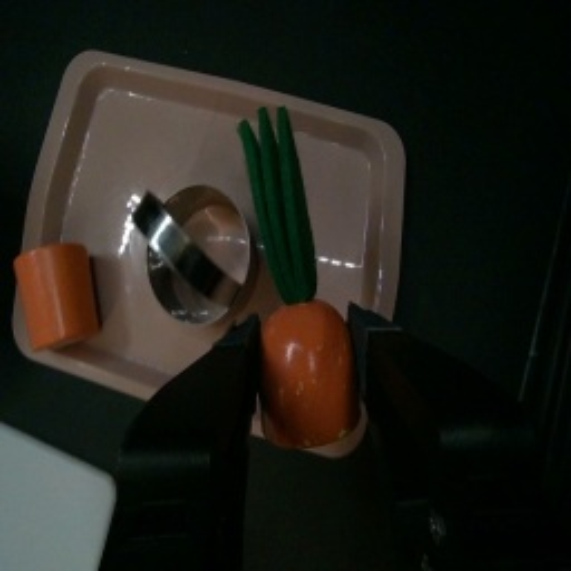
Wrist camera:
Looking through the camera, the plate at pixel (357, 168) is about 0.21 meters away.
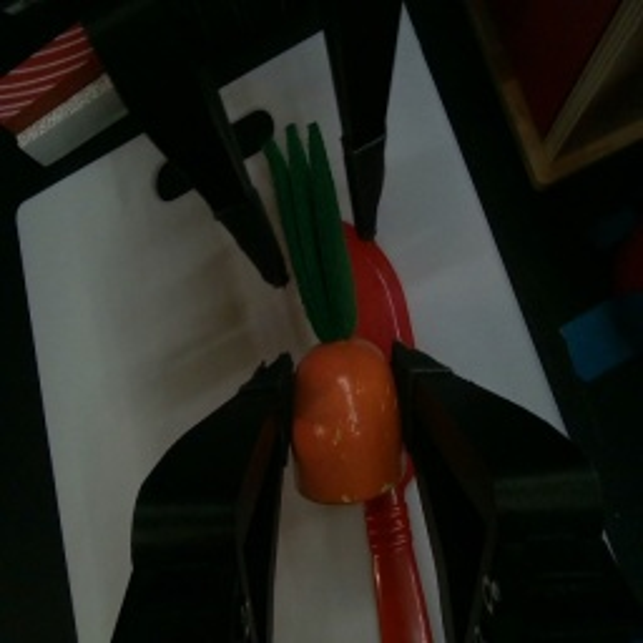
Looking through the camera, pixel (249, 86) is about 0.26 meters away.
